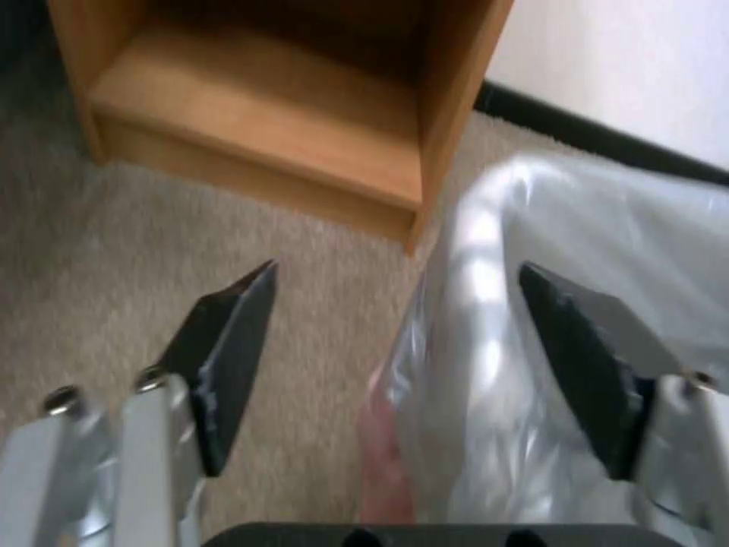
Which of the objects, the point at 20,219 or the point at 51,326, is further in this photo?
the point at 20,219

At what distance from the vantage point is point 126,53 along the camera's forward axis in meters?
0.429

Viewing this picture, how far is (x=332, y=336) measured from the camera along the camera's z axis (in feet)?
1.316

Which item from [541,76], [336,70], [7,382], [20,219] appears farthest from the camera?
[541,76]

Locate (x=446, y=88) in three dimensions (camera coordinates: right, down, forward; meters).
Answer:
(0.091, -0.154, 0.414)

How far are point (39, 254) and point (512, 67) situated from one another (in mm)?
724

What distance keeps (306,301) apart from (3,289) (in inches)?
10.88

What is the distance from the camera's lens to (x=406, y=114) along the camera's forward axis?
52.6cm

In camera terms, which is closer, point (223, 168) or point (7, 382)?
point (7, 382)

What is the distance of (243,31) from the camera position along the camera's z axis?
1.678 ft

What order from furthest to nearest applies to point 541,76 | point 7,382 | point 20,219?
point 541,76
point 20,219
point 7,382

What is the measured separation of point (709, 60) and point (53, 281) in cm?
99.4

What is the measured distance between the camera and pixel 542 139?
740mm

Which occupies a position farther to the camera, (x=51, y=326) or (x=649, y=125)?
(x=649, y=125)

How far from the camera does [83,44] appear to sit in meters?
0.366

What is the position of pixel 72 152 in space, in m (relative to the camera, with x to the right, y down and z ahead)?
(-0.339, -0.104, 0.424)

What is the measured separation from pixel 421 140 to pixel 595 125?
0.464m

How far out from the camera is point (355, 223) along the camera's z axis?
47.4cm

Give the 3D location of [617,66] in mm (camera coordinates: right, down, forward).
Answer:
(456, -279, 664)

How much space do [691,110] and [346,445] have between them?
81.2 cm

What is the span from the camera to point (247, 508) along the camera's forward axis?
304 mm

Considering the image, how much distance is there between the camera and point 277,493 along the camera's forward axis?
315mm

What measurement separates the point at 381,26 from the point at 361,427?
1.564 ft
